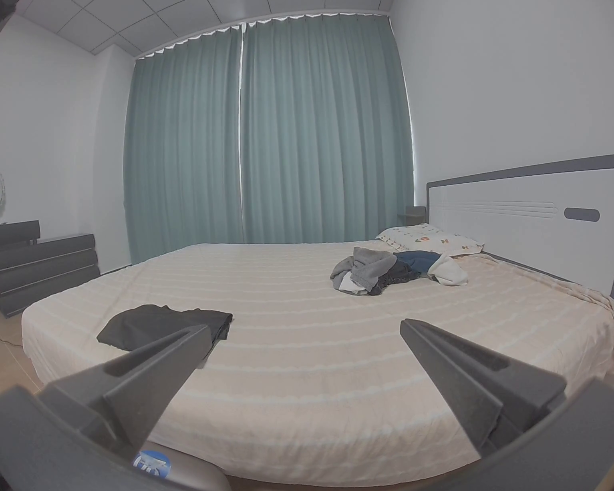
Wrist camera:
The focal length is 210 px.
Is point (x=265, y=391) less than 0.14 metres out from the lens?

no

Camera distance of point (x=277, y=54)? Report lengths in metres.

1.613 metres

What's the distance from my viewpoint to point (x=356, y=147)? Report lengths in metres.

1.791 metres

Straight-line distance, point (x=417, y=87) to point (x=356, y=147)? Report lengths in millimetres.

805 millimetres

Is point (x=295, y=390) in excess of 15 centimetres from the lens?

yes

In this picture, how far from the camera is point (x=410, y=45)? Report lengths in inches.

50.0 inches

